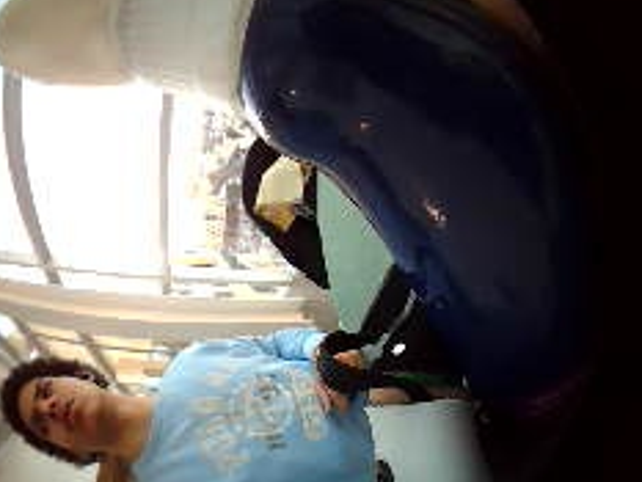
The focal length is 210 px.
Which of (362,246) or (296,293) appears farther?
(296,293)

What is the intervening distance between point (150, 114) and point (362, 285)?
1575 millimetres

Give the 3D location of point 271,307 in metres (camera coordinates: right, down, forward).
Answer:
(-0.393, 0.558, 1.716)

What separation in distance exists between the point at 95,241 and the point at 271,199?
168.1cm

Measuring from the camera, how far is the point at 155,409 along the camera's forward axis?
0.815 feet

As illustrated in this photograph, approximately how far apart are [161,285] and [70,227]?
3.237ft

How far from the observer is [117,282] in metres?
1.282

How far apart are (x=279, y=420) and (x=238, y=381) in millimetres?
114

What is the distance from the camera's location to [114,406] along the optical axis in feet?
0.636

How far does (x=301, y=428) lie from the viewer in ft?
0.967

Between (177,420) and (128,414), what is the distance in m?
0.100

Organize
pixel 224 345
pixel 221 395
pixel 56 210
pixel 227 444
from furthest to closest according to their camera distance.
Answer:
pixel 56 210, pixel 224 345, pixel 221 395, pixel 227 444

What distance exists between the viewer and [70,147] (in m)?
0.717

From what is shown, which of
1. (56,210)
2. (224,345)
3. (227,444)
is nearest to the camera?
(227,444)

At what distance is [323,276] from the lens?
2.758 ft

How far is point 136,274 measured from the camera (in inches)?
50.95

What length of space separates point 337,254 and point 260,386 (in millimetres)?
311

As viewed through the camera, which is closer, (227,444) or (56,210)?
(227,444)

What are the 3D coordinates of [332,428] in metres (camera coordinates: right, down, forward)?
(0.046, 0.316, 0.298)

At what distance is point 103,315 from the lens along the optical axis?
0.866 metres

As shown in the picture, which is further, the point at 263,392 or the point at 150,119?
the point at 150,119

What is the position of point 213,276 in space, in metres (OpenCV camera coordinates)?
(-0.929, 0.321, 1.703)

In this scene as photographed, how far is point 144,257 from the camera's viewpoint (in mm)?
1354
